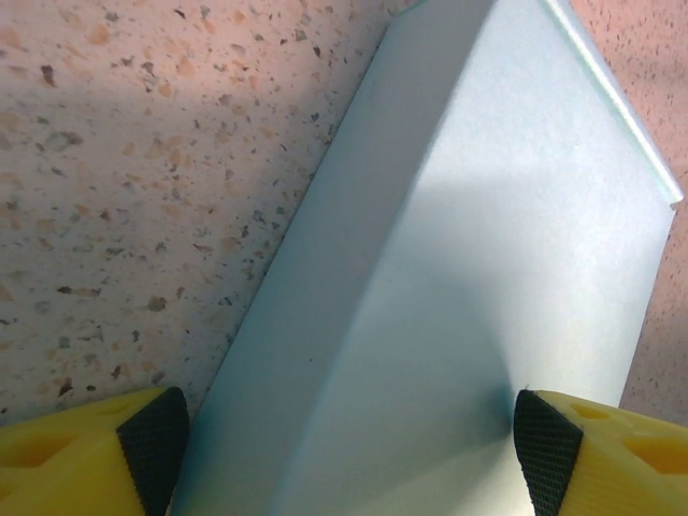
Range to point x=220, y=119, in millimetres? Close to 95 mm.
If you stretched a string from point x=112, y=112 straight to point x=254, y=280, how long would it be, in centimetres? roughly 4.6 cm
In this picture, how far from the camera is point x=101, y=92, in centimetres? Depth: 8.2 cm.
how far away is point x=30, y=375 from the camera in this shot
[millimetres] That's 79 mm.
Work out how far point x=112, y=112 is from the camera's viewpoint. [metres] Roughly 0.083 m.
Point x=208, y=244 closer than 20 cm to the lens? yep
